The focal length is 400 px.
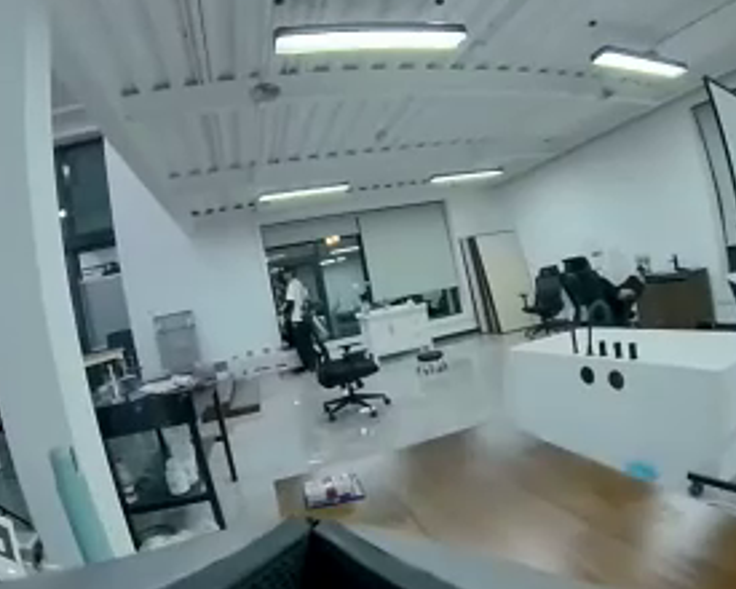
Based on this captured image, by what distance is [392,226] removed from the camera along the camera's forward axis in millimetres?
5287

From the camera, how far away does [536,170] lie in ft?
17.442

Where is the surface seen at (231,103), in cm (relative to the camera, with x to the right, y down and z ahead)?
(-97.6, -142.6, 273.3)

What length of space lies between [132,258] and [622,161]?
6142 mm

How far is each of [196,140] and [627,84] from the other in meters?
4.387

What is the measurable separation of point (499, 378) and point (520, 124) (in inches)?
118.47

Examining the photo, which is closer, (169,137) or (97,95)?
(97,95)

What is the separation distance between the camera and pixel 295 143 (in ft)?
13.462

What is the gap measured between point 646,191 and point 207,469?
16.444 ft

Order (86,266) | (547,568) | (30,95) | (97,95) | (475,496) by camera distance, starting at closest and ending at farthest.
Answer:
(547,568) → (475,496) → (30,95) → (97,95) → (86,266)

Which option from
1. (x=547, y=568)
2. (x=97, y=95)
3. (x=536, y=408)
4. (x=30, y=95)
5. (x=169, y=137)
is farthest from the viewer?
(x=169, y=137)

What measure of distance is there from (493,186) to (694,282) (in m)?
2.844

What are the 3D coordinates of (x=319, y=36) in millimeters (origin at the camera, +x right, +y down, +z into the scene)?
(-229, -1386, 1967)

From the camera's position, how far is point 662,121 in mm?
3824

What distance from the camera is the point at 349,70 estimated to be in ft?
9.701

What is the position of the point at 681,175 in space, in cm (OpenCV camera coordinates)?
(334.9, -128.4, 376.5)

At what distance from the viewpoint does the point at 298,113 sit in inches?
136.52

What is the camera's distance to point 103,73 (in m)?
2.015

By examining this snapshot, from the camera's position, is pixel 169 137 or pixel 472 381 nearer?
pixel 169 137

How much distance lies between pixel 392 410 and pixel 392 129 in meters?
2.923

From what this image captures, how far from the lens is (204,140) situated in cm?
349.3

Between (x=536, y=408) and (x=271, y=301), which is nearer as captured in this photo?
(x=536, y=408)

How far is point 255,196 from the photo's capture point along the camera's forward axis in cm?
454.5
